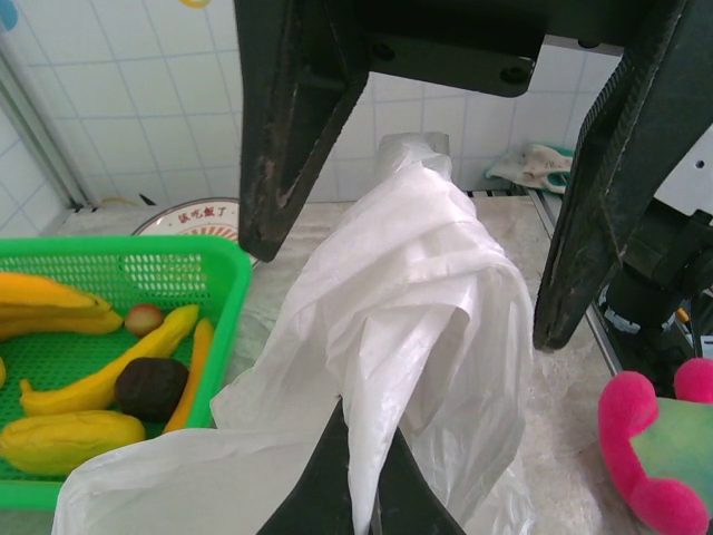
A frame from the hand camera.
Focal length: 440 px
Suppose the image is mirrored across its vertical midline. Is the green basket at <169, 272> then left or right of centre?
right
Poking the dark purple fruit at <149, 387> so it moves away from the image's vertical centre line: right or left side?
right
